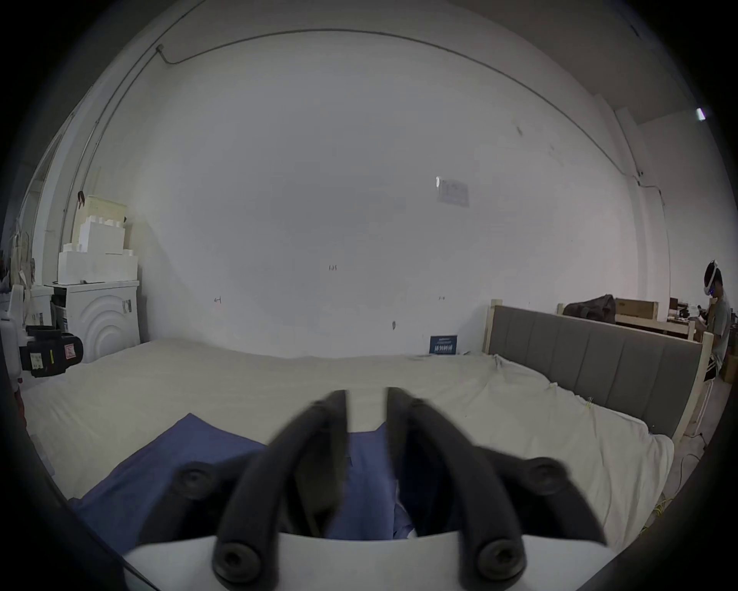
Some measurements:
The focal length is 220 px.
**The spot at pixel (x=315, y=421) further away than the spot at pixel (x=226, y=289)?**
nope

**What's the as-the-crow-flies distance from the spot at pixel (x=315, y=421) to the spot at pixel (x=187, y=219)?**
147.2 centimetres

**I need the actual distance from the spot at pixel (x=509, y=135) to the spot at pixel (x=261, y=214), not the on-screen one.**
192.0 centimetres

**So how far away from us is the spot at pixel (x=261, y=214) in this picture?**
102.7 centimetres

